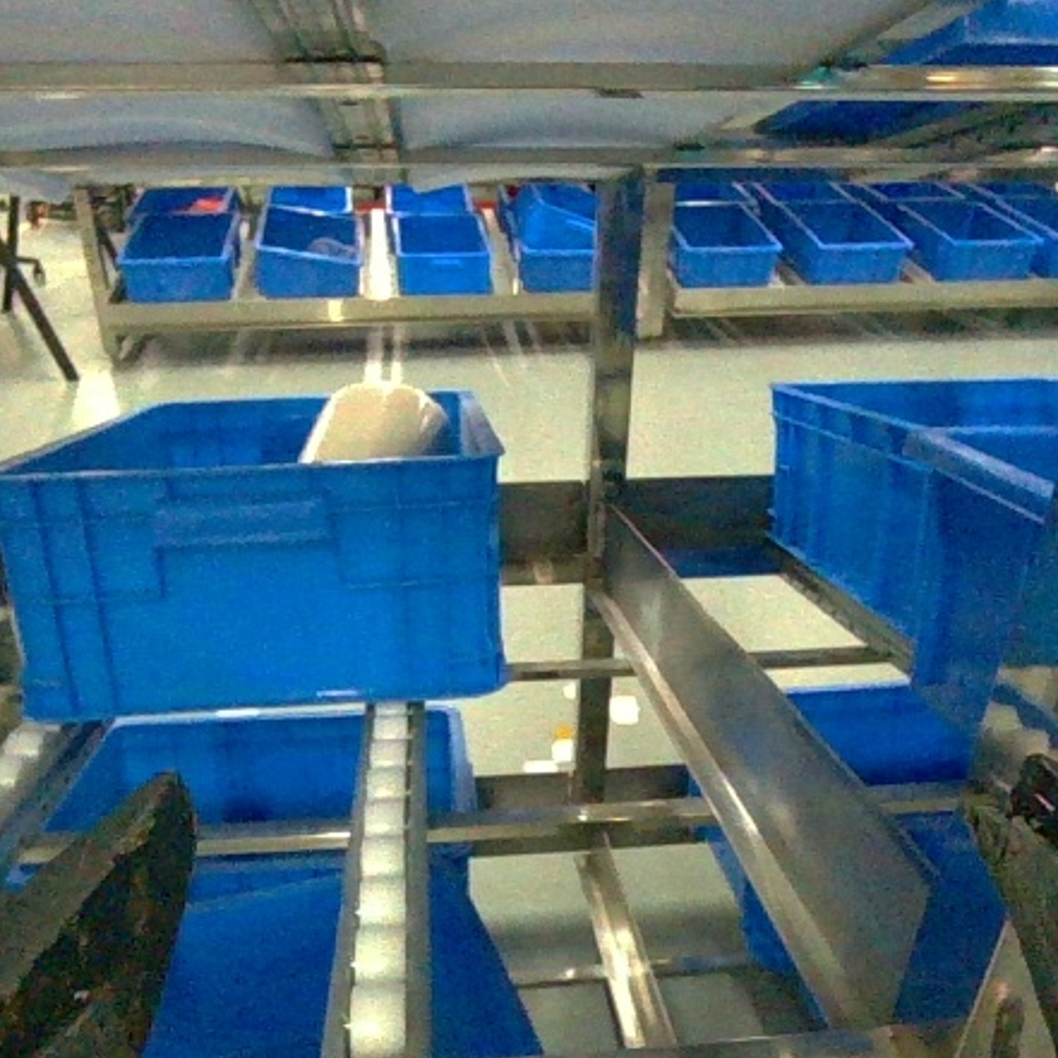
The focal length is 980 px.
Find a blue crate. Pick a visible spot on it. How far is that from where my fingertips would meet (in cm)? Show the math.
Where the fingertips would meet: pixel (603, 808), depth: about 10.0 cm
Blue crate: pixel (195, 567), depth: about 59.2 cm
Ahead = object depth - fingertip depth = 59.2 - 10.0 = 49.2 cm
Right of the fingertips: about -20.6 cm
Down from the fingertips: about -3.6 cm
Distance = sqrt(ahead^2 + right^2 + down^2) = sqrt(49.2^2 + (-20.6)^2 + (-3.6)^2) = 53.5 cm
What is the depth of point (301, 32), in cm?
34.1
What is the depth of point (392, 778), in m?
0.58
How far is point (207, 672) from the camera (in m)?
0.62
